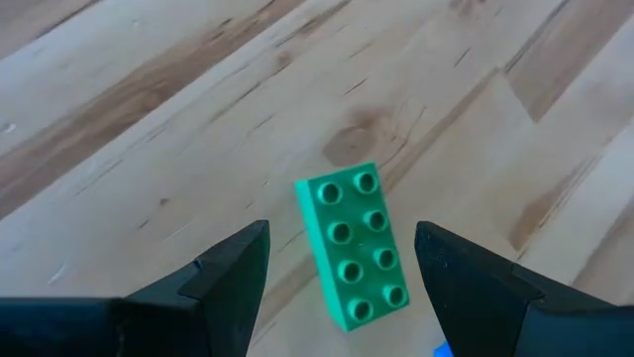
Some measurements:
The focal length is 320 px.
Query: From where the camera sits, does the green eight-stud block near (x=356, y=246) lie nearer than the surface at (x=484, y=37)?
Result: Yes
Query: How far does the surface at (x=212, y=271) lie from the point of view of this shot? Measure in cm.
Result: 6.9 centimetres
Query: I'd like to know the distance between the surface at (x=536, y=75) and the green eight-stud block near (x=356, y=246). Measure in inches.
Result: 6.5 inches
